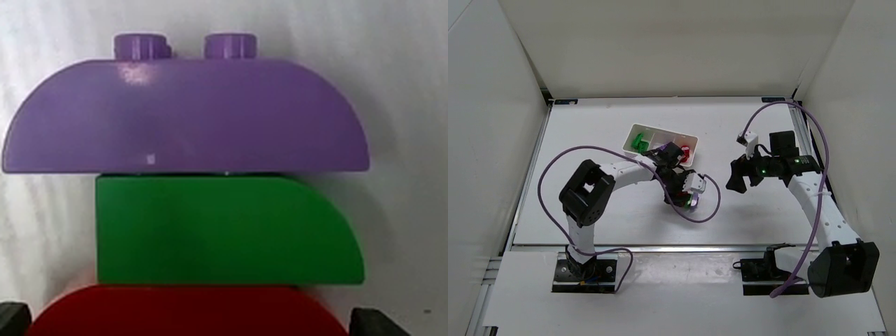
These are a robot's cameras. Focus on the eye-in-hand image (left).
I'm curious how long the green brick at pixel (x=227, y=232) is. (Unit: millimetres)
45 mm

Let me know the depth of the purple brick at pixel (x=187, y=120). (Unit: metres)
0.126 m

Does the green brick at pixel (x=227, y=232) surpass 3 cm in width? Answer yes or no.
no

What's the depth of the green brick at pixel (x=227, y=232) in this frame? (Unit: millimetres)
129 mm

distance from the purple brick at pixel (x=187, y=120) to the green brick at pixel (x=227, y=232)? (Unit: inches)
0.8 in

